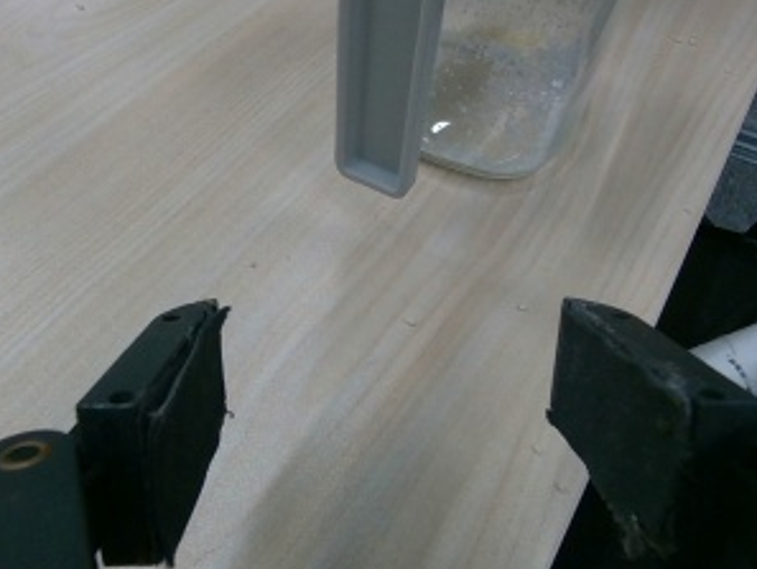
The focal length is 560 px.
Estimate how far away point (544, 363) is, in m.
0.147
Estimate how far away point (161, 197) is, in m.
0.181
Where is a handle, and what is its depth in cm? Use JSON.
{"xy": [388, 19], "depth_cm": 11.8}
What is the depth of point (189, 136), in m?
0.197
